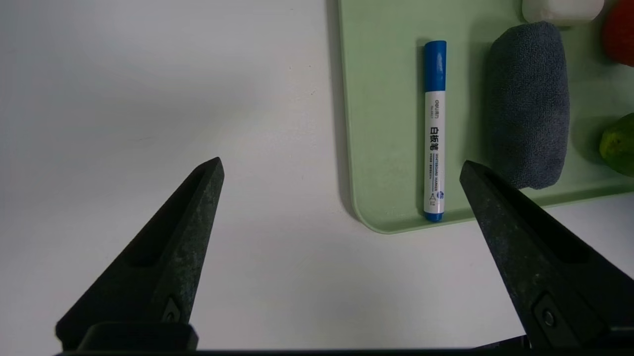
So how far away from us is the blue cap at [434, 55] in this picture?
Its depth is about 0.245 meters.

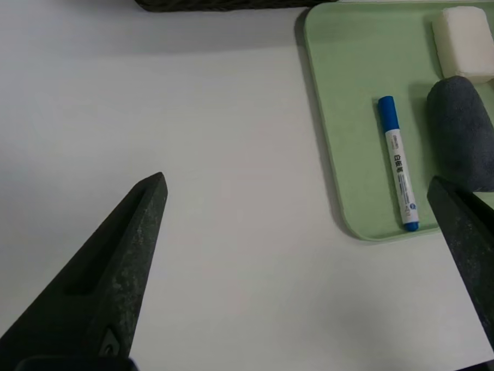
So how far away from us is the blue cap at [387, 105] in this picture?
Its depth is about 0.375 meters.

